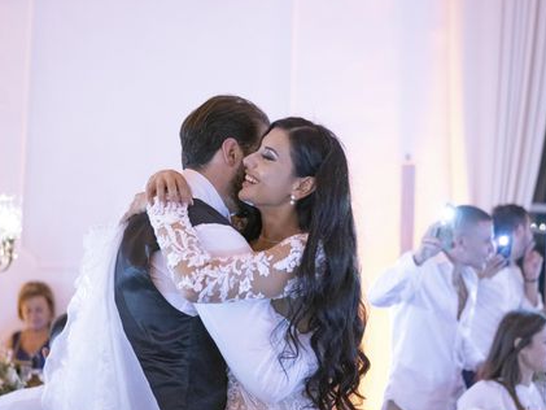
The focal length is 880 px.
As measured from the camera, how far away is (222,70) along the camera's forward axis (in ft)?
18.1

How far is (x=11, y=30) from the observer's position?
546cm

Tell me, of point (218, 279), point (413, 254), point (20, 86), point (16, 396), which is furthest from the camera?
point (20, 86)

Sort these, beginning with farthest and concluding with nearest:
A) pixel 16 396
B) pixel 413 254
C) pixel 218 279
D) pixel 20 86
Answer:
1. pixel 20 86
2. pixel 413 254
3. pixel 16 396
4. pixel 218 279

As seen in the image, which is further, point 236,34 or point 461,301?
point 236,34

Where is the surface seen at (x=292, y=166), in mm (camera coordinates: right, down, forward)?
(45, -88, 2045)

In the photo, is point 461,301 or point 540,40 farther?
point 540,40

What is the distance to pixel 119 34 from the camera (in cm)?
551

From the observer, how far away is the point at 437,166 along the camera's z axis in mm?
5547

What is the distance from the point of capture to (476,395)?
3.26 meters

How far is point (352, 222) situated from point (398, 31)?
12.2 feet

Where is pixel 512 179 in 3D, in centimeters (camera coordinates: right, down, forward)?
(151, -16, 555)

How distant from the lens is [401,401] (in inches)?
148

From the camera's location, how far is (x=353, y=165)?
543cm

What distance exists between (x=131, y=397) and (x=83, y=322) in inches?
8.5

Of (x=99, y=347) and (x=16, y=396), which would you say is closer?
(x=99, y=347)

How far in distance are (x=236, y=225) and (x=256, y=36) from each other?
11.4 feet

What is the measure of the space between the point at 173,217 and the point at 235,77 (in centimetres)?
372

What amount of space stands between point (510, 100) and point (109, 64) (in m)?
2.53

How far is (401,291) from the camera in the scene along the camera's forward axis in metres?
3.77

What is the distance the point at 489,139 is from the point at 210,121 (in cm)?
375

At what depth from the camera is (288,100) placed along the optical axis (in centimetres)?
549

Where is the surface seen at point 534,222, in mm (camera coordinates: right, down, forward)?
(1884, 126, 6307)
